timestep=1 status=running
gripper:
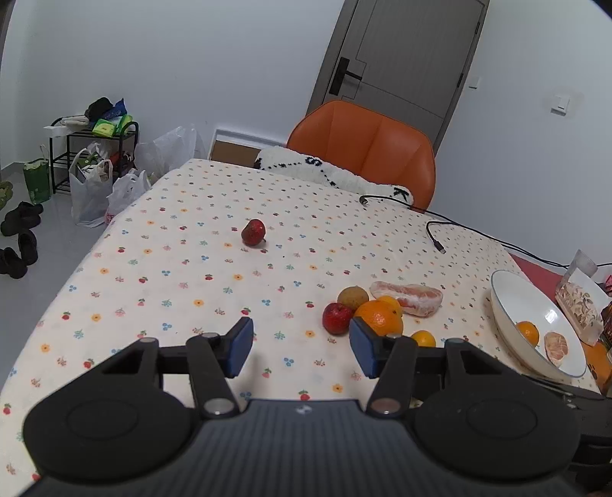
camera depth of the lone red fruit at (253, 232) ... 27.5 centimetres
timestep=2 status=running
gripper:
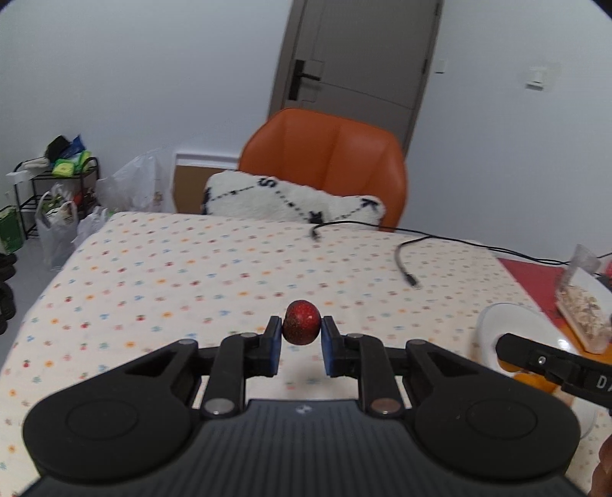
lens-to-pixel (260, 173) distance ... 75.8 centimetres
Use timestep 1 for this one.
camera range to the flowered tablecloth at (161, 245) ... 24.3 centimetres
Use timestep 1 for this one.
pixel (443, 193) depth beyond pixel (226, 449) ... 147.8 centimetres
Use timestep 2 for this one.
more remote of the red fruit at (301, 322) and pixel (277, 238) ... pixel (277, 238)
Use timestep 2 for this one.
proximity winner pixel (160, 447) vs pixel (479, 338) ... pixel (160, 447)
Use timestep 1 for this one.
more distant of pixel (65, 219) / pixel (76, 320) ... pixel (65, 219)
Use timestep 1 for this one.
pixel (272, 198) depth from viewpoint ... 39.7 centimetres
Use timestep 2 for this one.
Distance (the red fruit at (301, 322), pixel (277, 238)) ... 26.1 centimetres
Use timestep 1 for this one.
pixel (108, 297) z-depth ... 17.6 centimetres
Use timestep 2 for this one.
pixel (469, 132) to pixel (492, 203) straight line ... 38.4 centimetres
